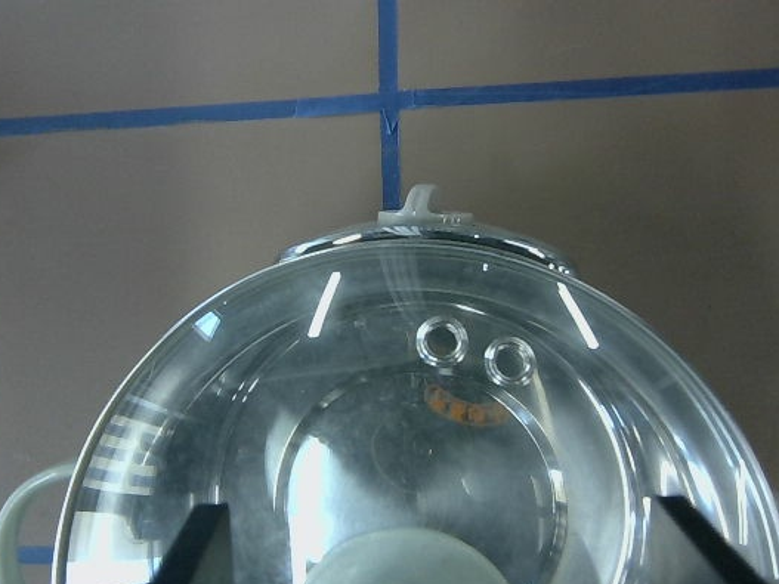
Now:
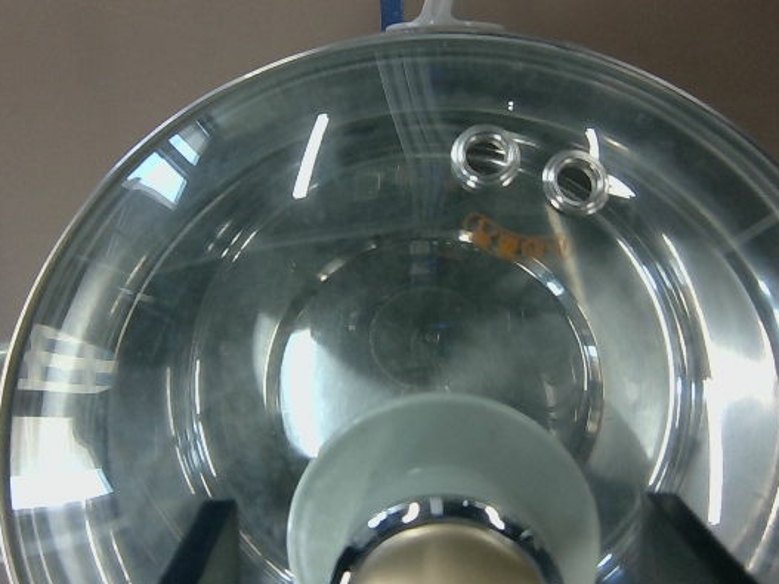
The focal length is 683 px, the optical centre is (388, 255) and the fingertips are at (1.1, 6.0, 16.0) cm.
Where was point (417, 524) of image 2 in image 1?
out of view
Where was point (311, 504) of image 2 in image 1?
out of view
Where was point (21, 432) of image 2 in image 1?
[79, 525]
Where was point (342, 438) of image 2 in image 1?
[328, 560]
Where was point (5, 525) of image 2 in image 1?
out of view
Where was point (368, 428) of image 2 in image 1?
[343, 551]
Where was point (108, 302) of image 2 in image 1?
[158, 420]
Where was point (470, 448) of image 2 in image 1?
[433, 576]
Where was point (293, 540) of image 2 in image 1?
out of view
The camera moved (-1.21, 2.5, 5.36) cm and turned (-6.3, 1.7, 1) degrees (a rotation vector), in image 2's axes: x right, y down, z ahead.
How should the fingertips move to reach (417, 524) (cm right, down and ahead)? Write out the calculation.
In image 1: out of view, so can't triangulate
Estimated depth ≈ 12.6 cm
Right of the camera = (x − centre x) × depth ÷ focal length = (417 − 388) × 12.6 ÷ 683 = 0.5 cm
Down from the camera = (y − centre y) × depth ÷ focal length = (524 − 255) × 12.6 ÷ 683 = 5.0 cm
Offset = (right, down, depth) − fingertips = (0.5, 5.0, 12.6) − (1.1, 6.0, 16.0) = (-0.6, -1.0, -3.4) cm
Is that point where the fingertips would close? maybe
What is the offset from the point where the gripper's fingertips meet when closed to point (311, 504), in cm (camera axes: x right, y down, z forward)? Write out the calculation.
In image 1: out of view, so can't triangulate
Estimated depth ≈ 14.9 cm
Right of the camera = (x − centre x) × depth ÷ focal length = (311 − 388) × 14.9 ÷ 683 = -1.7 cm
Down from the camera = (y − centre y) × depth ÷ focal length = (504 − 255) × 14.9 ÷ 683 = 5.4 cm
Offset = (right, down, depth) − fingertips = (-1.7, 5.4, 14.9) − (1.1, 6.0, 16.0) = (-2.8, -0.6, -1.1) cm
Is that point where the fingertips would close? maybe
